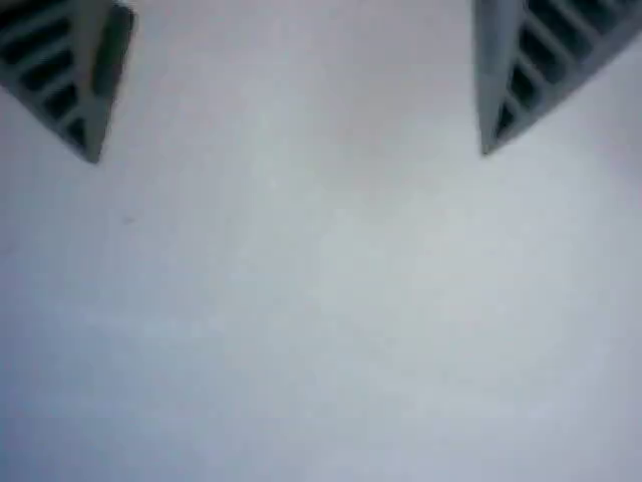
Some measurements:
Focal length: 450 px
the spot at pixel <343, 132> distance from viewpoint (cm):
21.9
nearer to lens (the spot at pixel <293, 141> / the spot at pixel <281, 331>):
spot at pixel <281, 331>
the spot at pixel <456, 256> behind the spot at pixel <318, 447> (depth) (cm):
3.2
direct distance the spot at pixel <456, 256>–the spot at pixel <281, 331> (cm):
8.0
